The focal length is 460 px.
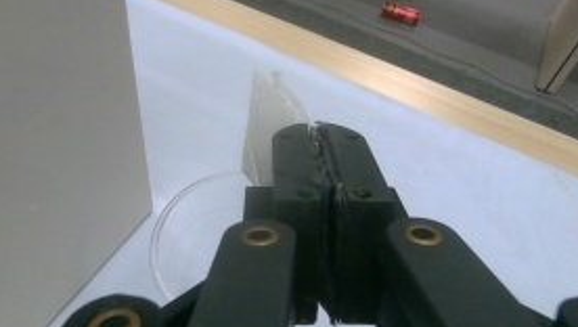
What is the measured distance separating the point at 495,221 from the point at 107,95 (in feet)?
0.86

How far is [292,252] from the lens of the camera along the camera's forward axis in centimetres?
6.8

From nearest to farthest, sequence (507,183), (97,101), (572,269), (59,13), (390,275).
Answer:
1. (390,275)
2. (59,13)
3. (97,101)
4. (572,269)
5. (507,183)

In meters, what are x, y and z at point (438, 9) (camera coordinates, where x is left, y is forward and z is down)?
(-0.599, 1.802, -0.618)

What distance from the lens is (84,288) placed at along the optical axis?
0.817ft

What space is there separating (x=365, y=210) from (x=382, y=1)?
6.075ft

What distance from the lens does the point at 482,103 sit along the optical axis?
0.43 meters

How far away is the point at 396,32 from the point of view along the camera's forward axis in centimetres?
165.3

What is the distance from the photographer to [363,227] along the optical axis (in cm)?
8.0

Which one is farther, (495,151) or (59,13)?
(495,151)

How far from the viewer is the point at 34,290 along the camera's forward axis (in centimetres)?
20.9

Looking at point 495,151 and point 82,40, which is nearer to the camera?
point 82,40

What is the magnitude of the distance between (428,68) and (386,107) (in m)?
1.25

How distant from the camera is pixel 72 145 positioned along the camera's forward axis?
7.38 inches

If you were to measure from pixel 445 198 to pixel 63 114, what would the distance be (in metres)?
0.26

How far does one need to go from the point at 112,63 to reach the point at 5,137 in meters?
0.05

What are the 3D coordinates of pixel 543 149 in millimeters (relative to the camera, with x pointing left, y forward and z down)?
(-218, 398, -12)

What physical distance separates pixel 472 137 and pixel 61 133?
308mm

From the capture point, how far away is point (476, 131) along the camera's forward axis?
1.312 feet

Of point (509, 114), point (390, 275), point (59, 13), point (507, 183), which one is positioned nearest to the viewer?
point (390, 275)

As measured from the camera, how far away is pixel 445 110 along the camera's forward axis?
41.4cm

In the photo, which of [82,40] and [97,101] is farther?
[97,101]

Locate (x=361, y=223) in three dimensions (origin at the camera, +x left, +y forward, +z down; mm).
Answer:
(-12, 79, 10)
